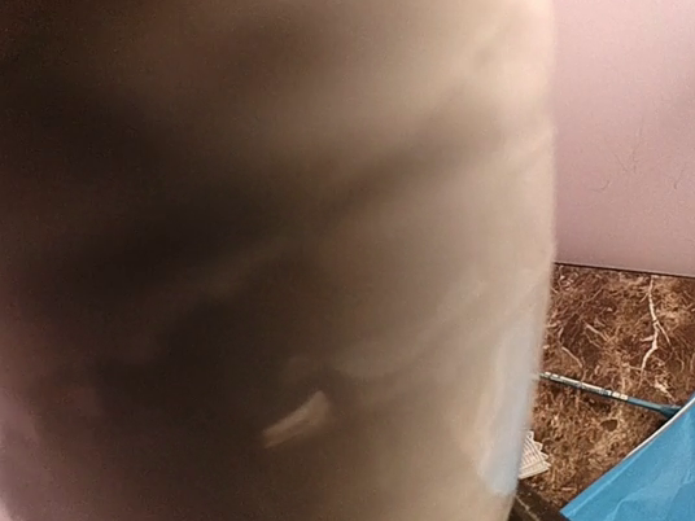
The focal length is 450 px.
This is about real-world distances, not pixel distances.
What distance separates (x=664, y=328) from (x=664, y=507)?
269 mm

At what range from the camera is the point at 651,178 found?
1.776 ft

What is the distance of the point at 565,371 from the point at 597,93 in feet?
1.287

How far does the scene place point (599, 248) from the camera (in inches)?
25.46

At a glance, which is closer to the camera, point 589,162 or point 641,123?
point 641,123

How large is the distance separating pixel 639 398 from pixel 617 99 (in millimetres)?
407

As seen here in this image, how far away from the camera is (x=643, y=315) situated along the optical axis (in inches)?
18.57

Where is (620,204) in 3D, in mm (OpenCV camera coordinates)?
(421, -86, 593)

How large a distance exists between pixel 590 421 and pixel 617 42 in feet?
1.596

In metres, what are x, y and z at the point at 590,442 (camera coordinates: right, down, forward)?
(0.228, 0.167, 0.348)

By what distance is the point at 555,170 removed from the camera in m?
0.642

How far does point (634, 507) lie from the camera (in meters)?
0.245

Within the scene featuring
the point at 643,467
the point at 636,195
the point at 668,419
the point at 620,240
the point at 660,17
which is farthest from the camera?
the point at 620,240

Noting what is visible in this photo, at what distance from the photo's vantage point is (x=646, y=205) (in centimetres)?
56.4

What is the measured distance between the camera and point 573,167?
2.041 ft

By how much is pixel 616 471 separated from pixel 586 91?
1.673 feet

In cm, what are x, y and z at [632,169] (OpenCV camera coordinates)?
(42.2, -13.4, 55.7)

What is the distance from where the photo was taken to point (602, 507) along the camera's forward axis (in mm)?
254

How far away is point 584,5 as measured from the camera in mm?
489

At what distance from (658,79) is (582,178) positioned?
0.198 m

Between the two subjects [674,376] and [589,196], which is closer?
[674,376]

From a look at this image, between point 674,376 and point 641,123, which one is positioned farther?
point 641,123

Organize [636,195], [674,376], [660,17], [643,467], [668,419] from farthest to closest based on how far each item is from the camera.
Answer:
[636,195] → [660,17] → [674,376] → [668,419] → [643,467]
